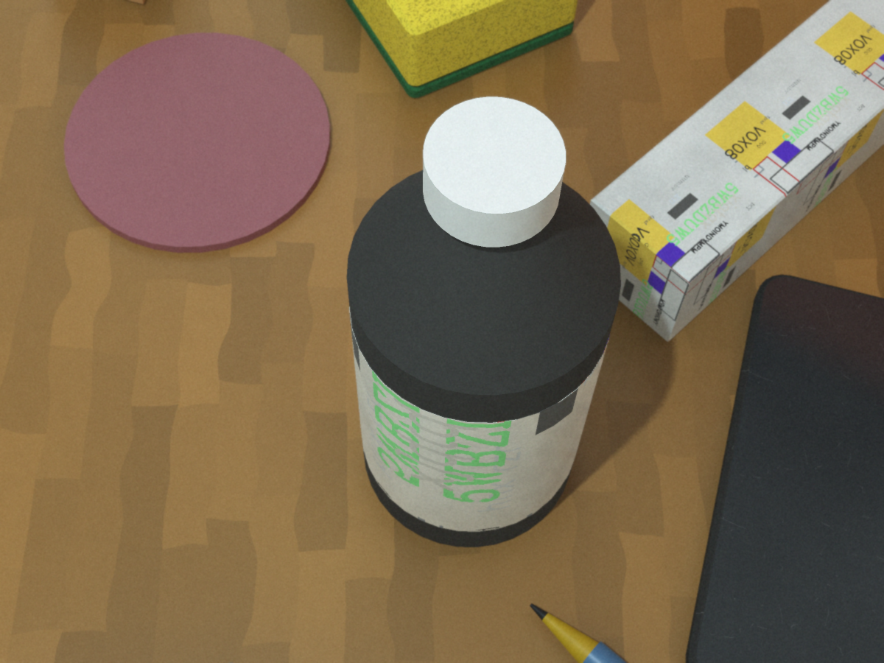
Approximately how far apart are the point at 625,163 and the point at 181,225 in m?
0.159

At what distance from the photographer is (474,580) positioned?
0.387m

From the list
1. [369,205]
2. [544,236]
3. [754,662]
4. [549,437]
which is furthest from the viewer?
[369,205]

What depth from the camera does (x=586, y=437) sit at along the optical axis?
410 mm

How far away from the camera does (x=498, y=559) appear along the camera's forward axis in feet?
1.280

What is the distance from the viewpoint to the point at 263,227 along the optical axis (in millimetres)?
440

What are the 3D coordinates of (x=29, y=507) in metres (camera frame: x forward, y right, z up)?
(0.395, -0.128, -0.054)

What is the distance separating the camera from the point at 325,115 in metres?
0.463

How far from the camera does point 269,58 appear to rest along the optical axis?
18.70 inches

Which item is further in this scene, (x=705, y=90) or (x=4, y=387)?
(x=705, y=90)

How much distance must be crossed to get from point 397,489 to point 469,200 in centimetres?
13.2

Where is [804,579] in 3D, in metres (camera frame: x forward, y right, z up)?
(0.380, 0.108, -0.074)

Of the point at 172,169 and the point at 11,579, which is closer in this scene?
the point at 11,579

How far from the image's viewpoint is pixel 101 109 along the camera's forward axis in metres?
0.463

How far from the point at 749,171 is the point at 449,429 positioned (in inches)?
6.12

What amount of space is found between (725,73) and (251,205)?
7.27 inches

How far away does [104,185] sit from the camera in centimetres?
44.7
